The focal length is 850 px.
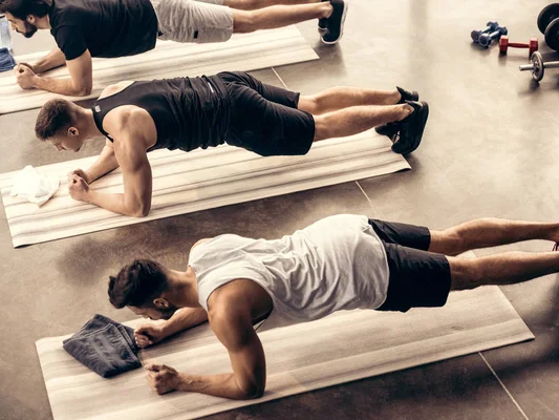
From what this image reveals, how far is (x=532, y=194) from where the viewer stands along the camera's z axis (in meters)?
4.36

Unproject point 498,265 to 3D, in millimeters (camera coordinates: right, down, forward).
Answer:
(896, 225, 3453)

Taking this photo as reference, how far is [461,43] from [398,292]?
9.27ft

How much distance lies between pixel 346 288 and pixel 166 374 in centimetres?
80

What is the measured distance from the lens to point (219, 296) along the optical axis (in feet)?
10.1

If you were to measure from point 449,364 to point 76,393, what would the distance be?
5.09 feet

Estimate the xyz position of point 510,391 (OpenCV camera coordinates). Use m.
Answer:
(0.93, 0.73, 3.40)

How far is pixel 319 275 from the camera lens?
3255 mm

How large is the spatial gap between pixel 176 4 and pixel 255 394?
105 inches

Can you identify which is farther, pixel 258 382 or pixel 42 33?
pixel 42 33

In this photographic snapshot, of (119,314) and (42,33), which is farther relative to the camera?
(42,33)

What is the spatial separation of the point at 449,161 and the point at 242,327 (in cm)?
205

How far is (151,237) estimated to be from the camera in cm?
428

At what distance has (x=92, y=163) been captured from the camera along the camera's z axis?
479cm

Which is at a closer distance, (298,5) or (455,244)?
(455,244)

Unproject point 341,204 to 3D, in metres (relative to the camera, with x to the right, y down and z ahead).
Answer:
(0.32, -0.03, 4.42)

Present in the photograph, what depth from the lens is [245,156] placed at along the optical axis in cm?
477

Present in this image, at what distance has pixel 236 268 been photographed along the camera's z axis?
316 centimetres

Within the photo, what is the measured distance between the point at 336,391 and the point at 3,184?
2339 millimetres

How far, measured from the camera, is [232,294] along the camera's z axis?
307cm

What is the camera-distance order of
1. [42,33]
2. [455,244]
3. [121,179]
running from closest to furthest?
[455,244], [121,179], [42,33]

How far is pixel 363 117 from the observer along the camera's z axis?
4514 millimetres

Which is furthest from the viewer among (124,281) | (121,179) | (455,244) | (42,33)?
(42,33)
